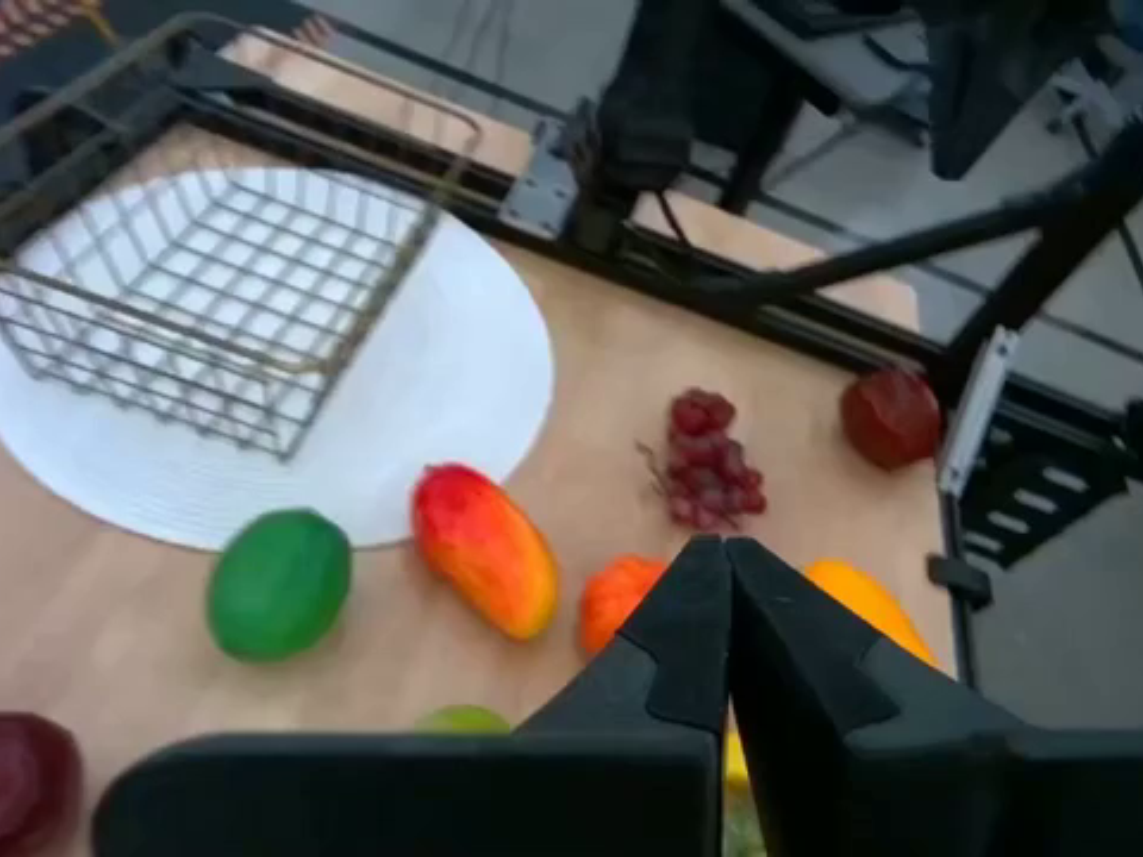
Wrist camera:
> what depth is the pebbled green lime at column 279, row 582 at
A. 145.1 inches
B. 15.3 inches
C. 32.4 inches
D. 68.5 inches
B.
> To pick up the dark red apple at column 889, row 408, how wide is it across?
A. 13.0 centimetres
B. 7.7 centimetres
B.
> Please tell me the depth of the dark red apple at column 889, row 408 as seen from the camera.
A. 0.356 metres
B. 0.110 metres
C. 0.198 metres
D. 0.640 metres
D.
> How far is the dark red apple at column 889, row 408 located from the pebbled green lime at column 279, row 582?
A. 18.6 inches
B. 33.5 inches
A.
